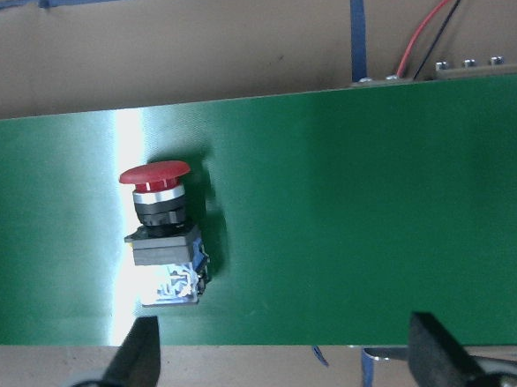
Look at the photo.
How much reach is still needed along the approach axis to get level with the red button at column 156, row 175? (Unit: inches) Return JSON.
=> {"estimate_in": 2.7}
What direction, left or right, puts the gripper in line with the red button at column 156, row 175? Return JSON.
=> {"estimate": "left"}
